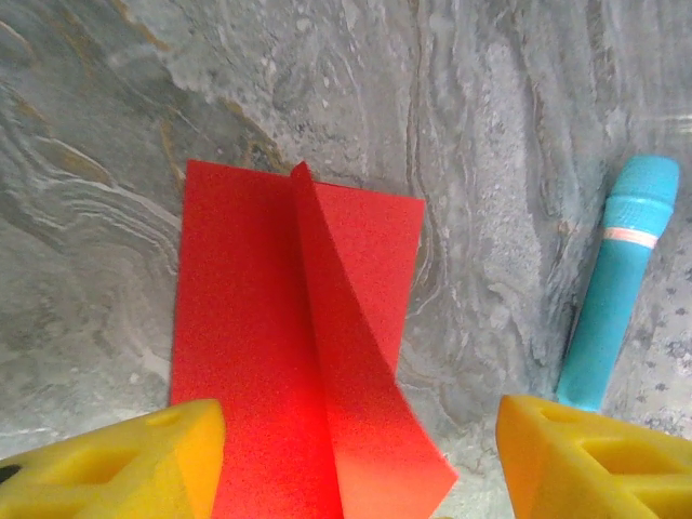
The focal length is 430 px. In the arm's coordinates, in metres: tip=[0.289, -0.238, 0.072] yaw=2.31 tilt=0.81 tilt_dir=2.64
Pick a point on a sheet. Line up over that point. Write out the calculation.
Sheet: pixel (249, 324)
Going straight down, the gripper lands at: (232, 348)
Offset right in the image ≈ 0.006 m
Offset up in the image ≈ 0.007 m
Image right, in the arm's axes = (cos(yaw), sin(yaw)) = (cos(2.31), sin(2.31)) = (-0.674, 0.739)
Image up, in the arm's axes = (-sin(yaw), cos(yaw)) = (-0.739, -0.674)
Move = offset right · image right + offset up · image up = 0.006 · (-0.674, 0.739) + 0.007 · (-0.739, -0.674) = (-0.009, 0.000) m
Goal = tip + move = (0.289, -0.238) + (-0.009, 0.000) = (0.280, -0.238) m
Length of the move = √((-0.009)² + 0.000²) = 0.009 m
Lined up before the move (within 0.02 m)? 0.009 < 0.02, so yes
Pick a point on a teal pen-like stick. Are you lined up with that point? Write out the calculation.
Teal pen-like stick: pixel (622, 281)
Going straight down, the gripper lands at: (232, 348)
Offset right in the image ≈ 0.303 m
Offset up in the image ≈ -0.028 m (measured in the arm's xy plane; from this camera angle, the point appears above the landing spot)
Image right, in the arm's axes = (cos(yaw), sin(yaw)) = (cos(2.31), sin(2.31)) = (-0.674, 0.739)
Image up, in the arm's axes = (-sin(yaw), cos(yaw)) = (-0.739, -0.674)
Move = offset right · image right + offset up · image up = 0.303 · (-0.674, 0.739) + (-0.028) · (-0.739, -0.674) = (-0.184, 0.243) m
Goal = tip + move = (0.289, -0.238) + (-0.184, 0.243) = (0.105, 0.005) m
Length of the move = √((-0.184)² + 0.243²) = 0.305 m
Lined up (within 0.02 m)? 0.305 ≥ 0.02, so no
